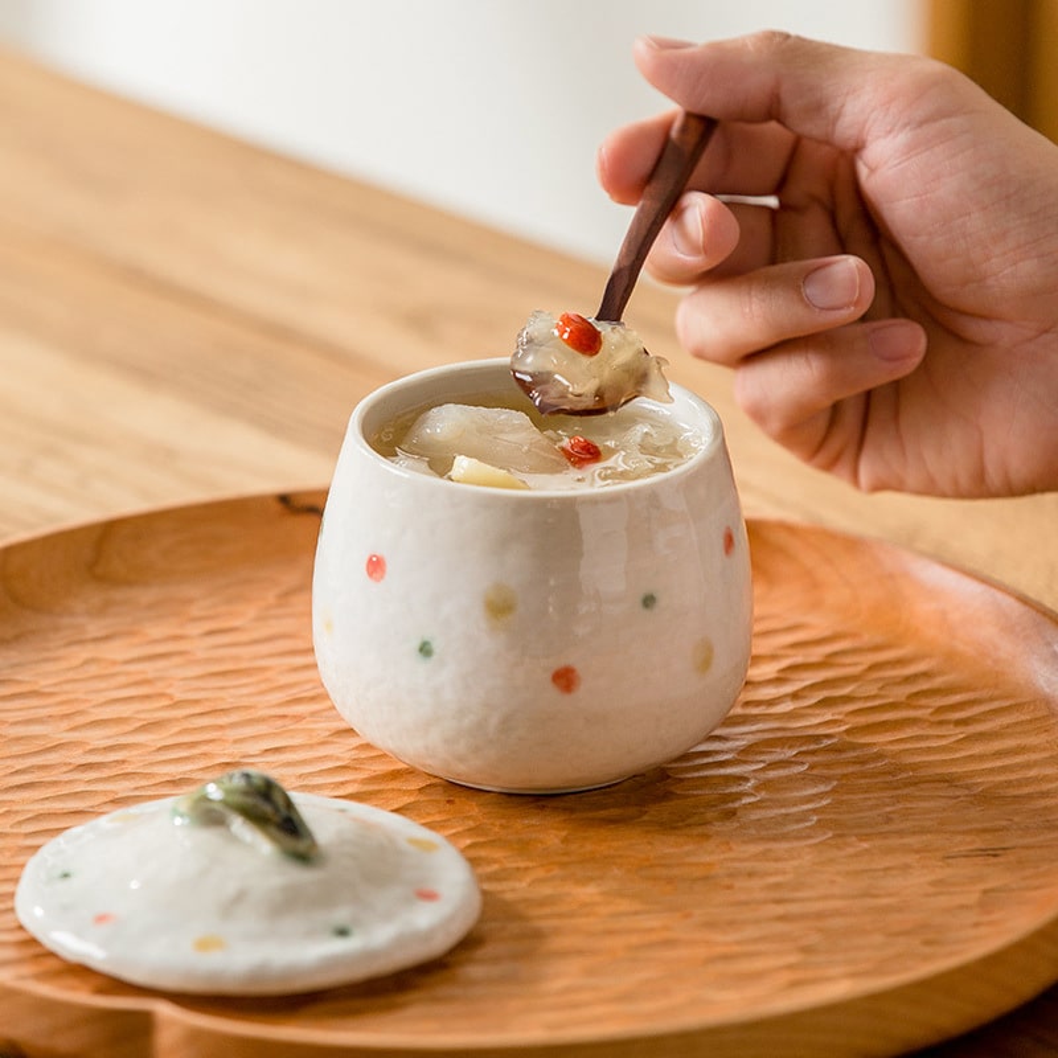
Between the ceramic lid located at column 246, row 892 and the polka dot ceramic cup located at column 530, row 606, what's the distance, in centimeters? Just the number. 8.2
What's the depth to the ceramic lid located at column 246, row 892, in centimeters? Just the number. 45.4
Does the polka dot ceramic cup located at column 530, row 606 lie beyond 40 cm of the camera? True or false? true
Report the depth value at the wooden spoon located at column 656, row 206. In centimeters, please. Just the number. 61.7
Compare the surface at column 782, row 318 with the cup rim located at column 468, row 389: which one is closer to the camera? cup rim located at column 468, row 389
Say how far the wooden spoon located at column 656, row 206 is from the cup rim located at column 468, row 389. In centimeters, please. Just the number. 9.2
the surface at column 803, row 738 further than 120 cm from cam
True or false? false
Give me the range from the camera to the surface at column 366, row 757. In centimeters, please. Just the number. 54.4
